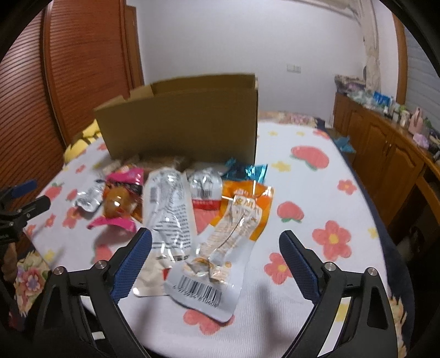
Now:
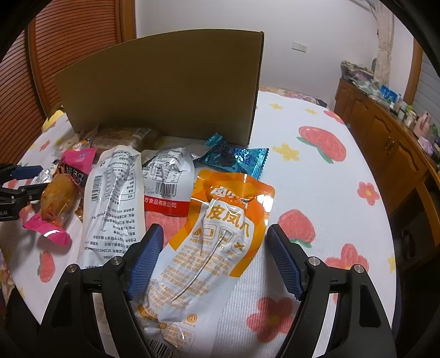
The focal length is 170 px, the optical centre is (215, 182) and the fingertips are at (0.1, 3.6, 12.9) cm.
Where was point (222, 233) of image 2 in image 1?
[243, 211]
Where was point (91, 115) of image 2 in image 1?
[130, 146]
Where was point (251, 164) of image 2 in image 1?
[257, 175]
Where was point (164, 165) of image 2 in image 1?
[201, 179]
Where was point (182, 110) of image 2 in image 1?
[207, 142]
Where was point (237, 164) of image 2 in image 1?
[247, 176]
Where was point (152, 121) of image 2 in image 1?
[183, 150]
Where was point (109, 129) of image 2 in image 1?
[151, 156]
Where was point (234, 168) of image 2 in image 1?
[246, 179]
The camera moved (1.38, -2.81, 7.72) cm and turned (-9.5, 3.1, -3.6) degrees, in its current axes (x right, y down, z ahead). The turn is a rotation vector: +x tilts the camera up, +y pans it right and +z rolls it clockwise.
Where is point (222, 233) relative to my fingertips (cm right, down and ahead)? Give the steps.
Match in image 1: (243, 211)
Lens distortion: small
With the camera's turn undone = (243, 211) rotated by (9.5, -3.1, 3.6) degrees = (232, 184)
Shift in y = 184 - 233 = -49 px
Pixels from centre = 184 - 182 = 2 px
Depth = (focal length × move down - pixels from centre × move ahead) / shift = (170 × (-2.81) - 2 × 7.72) / (-49) = (-477.7 - 15.44) / (-49) = -493.14 / (-49) = 10.1 cm
Right of the camera = (x - centre x) × depth / focal length = (222 - 215) × 10.1 / 170 = 0.4 cm
Down from the camera = (y - centre y) × depth / focal length = (233 - 182) × 10.1 / 170 = 3.0 cm
Offset = (right, down, depth) - fingertips = (0.4, 3.0, 10.1) - (0.1, 3.6, 12.9) = (0.3, -0.6, -2.8) cm
Is that point where the fingertips would close? maybe
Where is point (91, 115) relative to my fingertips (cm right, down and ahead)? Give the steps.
Match in image 1: (130, 146)
Lens distortion: too large to triangulate
Depth by eye ≈ 18.4 cm
Right of the camera ≈ -18.1 cm
Down from the camera ≈ -9.7 cm
Offset = (right, down, depth) - fingertips = (-18.1, -9.7, 18.4) - (0.1, 3.6, 12.9) = (-18.2, -13.3, 5.5) cm
Is that point where the fingertips would close? no
